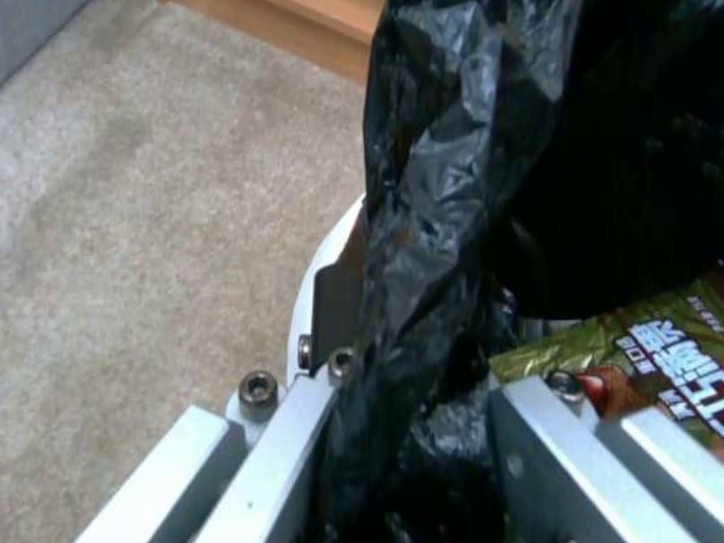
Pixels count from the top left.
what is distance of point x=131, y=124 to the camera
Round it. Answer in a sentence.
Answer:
Its depth is about 51 cm.
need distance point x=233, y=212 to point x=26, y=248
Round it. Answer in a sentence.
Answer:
It comes to 20 cm.
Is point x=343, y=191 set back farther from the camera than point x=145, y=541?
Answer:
yep
